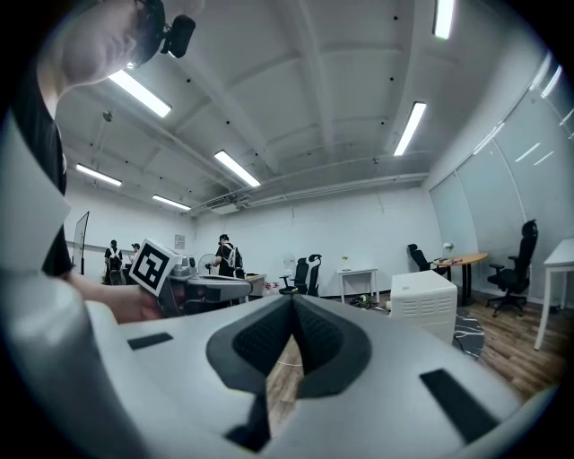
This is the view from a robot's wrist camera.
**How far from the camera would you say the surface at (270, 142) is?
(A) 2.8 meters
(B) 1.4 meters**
A

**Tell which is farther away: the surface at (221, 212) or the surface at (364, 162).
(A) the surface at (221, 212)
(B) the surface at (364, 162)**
A

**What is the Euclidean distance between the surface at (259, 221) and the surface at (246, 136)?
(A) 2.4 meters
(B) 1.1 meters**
A

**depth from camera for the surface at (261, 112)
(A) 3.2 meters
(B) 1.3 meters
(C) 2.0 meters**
C

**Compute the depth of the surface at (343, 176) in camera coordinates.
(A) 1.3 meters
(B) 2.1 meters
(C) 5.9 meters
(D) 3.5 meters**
D

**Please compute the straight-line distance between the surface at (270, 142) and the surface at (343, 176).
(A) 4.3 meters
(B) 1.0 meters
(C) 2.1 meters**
C

